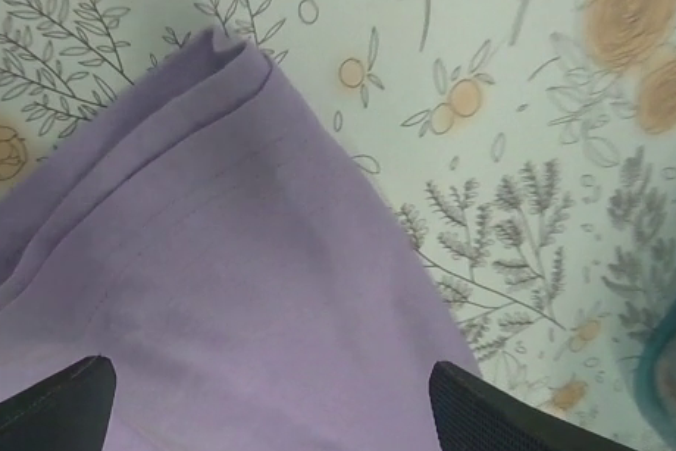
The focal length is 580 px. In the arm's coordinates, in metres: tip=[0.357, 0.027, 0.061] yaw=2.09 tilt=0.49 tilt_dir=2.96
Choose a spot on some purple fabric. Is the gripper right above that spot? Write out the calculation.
Purple fabric: at (200, 241)
Spot straight below the gripper: (218, 285)
Offset right in the image ≈ -0.006 m
Offset up in the image ≈ 0.016 m
Image right, in the arm's axes = (cos(yaw), sin(yaw)) = (cos(2.09), sin(2.09)) = (-0.496, 0.868)
Image up, in the arm's axes = (-sin(yaw), cos(yaw)) = (-0.868, -0.496)
Move = offset right × image right + offset up × image up = -0.006 × (-0.496, 0.868) + 0.016 × (-0.868, -0.496) = (-0.011, -0.013) m
New position = tip + move = (0.357, 0.027) + (-0.011, -0.013) = (0.346, 0.014) m
Length of the move = √((-0.011)² + (-0.013)²) = 0.017 m
Lined up (within 0.02 m)? 0.017 < 0.02, so yes
